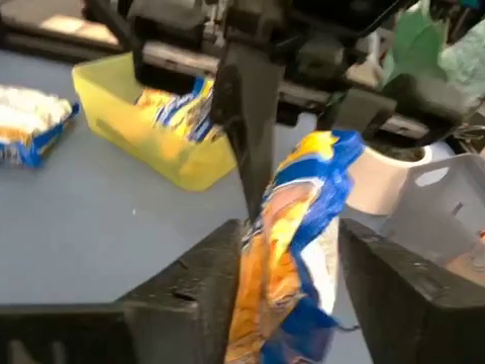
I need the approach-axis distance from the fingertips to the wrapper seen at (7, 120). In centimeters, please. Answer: Estimated 20.8 centimeters.
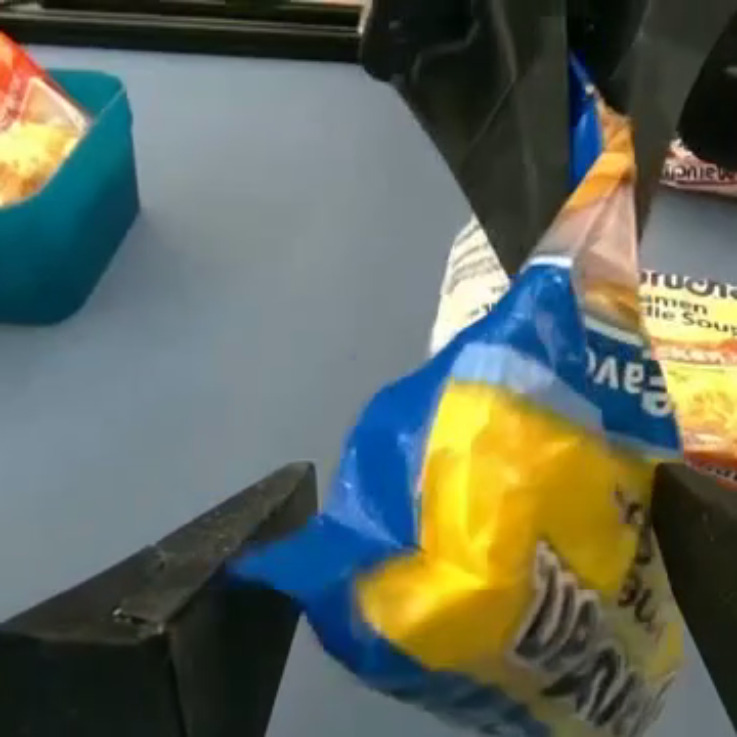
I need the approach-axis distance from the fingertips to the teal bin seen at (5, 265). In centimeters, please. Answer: Estimated 16.7 centimeters.
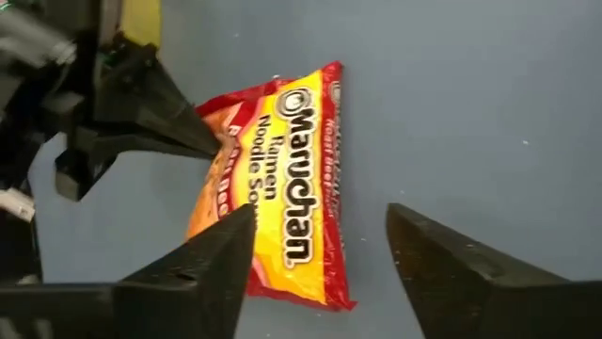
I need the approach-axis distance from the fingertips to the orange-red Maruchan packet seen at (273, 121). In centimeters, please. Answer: Estimated 8.5 centimeters.
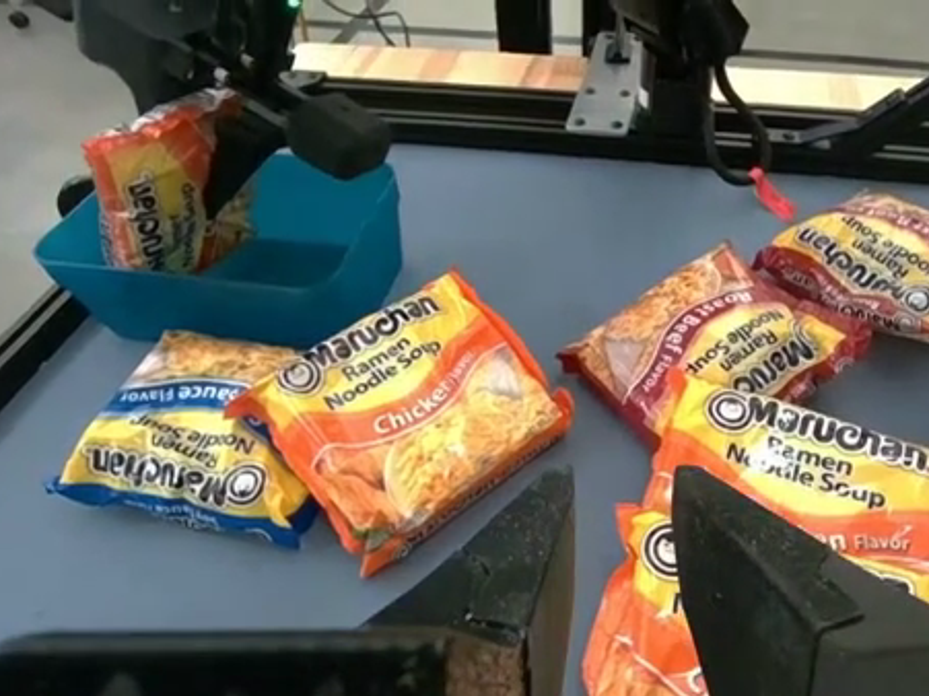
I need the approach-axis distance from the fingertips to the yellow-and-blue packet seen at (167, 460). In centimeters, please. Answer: Estimated 19.0 centimeters.
